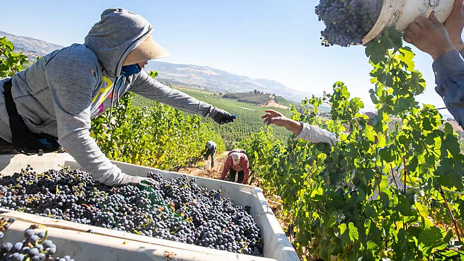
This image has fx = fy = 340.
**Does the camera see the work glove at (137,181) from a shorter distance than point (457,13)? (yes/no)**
no

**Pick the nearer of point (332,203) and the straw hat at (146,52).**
point (332,203)

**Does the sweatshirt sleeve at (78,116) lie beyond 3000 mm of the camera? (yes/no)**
no

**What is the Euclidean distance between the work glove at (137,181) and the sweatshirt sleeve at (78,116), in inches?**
14.7

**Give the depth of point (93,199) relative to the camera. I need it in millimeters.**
1320

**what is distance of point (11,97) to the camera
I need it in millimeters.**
1431

